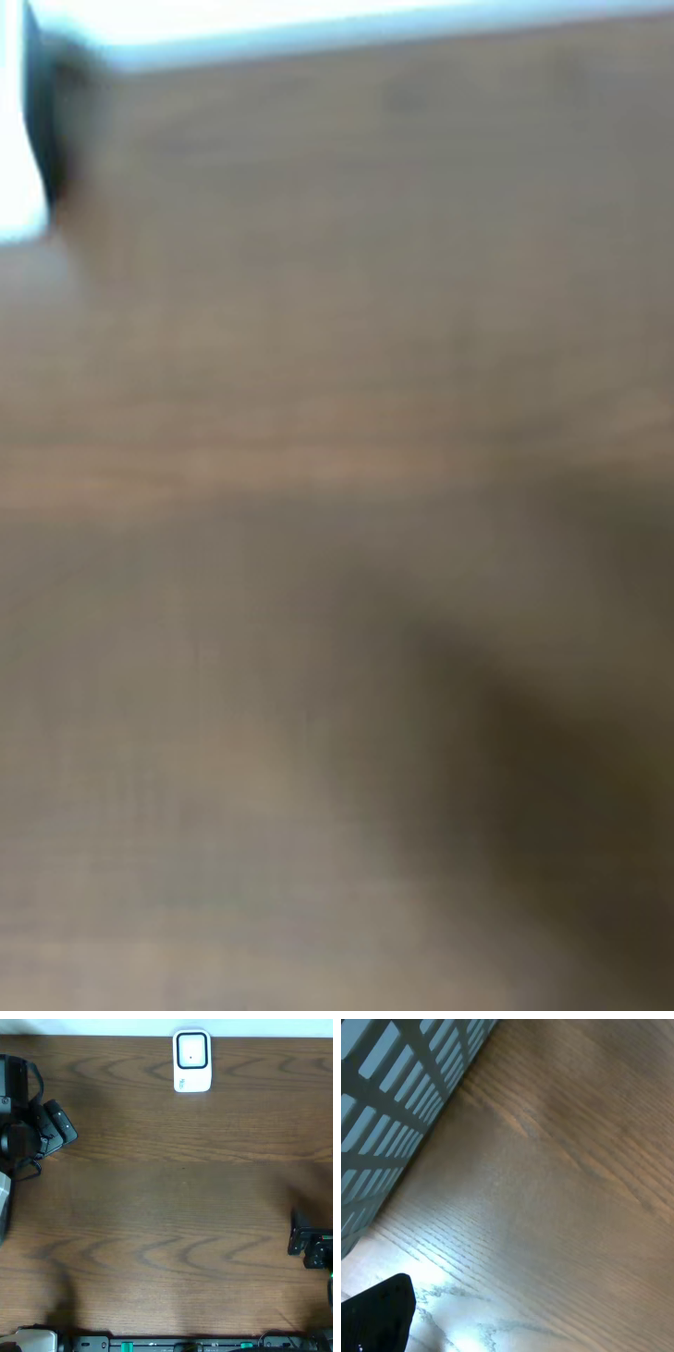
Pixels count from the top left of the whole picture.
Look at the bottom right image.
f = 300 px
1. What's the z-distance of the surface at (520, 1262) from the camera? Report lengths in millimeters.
about 352 millimeters
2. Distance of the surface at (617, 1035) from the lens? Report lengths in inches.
about 13.8 inches
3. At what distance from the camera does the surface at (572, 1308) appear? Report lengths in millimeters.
about 352 millimeters
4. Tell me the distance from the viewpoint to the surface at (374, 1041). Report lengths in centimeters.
about 13.3 centimeters
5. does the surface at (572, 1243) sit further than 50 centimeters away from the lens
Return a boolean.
false
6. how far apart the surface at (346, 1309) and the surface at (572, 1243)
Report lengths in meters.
about 0.301 meters
